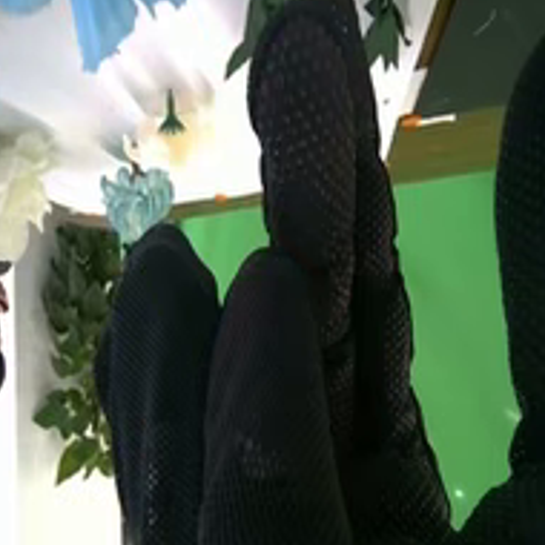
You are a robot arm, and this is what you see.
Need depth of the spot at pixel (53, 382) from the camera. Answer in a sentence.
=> The camera sees the spot at pixel (53, 382) at a depth of 2.484 m.
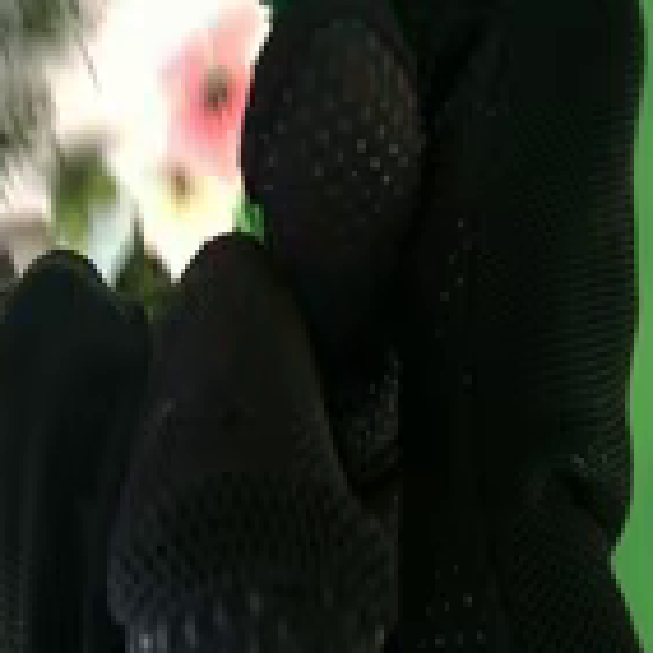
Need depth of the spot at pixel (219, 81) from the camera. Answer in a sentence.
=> The camera sees the spot at pixel (219, 81) at a depth of 0.233 m.
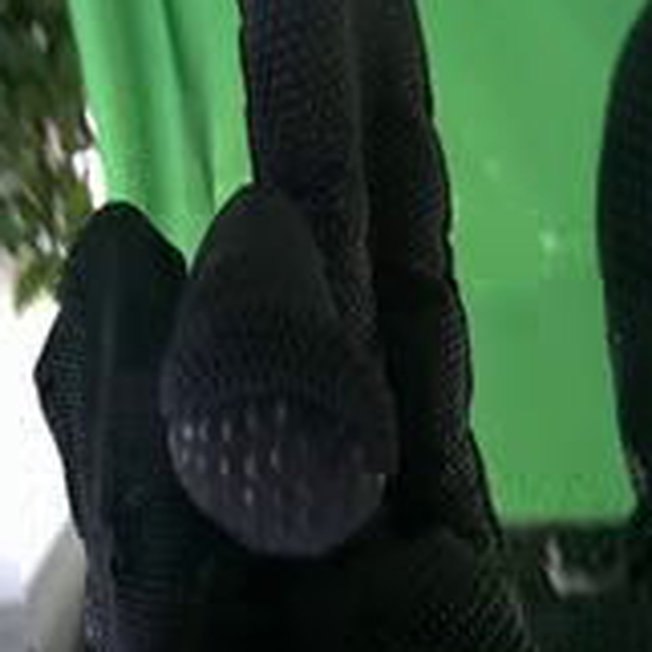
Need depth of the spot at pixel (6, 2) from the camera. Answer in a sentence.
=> The camera sees the spot at pixel (6, 2) at a depth of 2.198 m.
